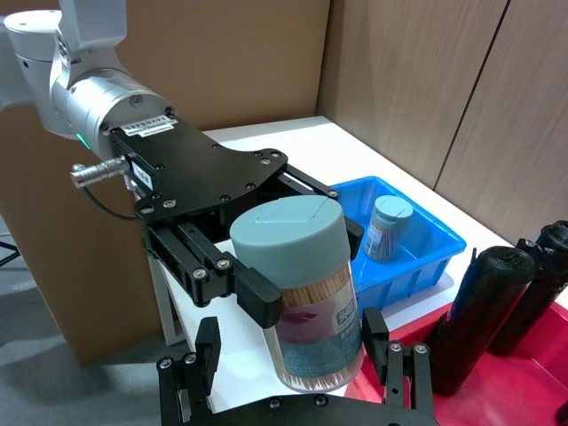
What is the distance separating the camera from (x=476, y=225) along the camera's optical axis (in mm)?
572

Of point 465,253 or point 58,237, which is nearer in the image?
point 465,253

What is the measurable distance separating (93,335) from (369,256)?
2.665 ft

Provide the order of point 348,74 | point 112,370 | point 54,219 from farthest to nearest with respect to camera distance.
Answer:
1. point 112,370
2. point 348,74
3. point 54,219

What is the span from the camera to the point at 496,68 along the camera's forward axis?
500mm

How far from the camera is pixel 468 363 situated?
1.004 feet

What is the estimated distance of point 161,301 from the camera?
36.58 inches

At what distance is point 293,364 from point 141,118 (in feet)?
0.542

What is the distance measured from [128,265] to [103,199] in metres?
0.203

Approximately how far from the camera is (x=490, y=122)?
52.7 cm

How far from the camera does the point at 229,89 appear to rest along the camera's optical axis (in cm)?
74.6

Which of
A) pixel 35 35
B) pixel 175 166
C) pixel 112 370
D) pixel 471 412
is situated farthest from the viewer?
pixel 112 370

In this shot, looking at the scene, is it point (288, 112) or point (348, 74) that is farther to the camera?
point (288, 112)

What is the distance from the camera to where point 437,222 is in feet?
1.471

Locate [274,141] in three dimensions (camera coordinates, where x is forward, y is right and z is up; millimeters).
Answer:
(749, -16, 154)

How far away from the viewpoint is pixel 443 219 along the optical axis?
0.580 metres

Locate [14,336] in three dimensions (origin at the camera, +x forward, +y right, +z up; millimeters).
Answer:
(1040, -804, -371)

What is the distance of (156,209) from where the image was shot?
153 millimetres

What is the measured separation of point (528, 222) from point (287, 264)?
0.526 metres

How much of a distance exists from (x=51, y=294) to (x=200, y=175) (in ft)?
2.643

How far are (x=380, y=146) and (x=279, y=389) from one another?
0.554m

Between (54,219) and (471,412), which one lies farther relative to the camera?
(54,219)

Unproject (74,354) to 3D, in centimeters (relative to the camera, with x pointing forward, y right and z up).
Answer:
(93.6, -56.1, -38.2)
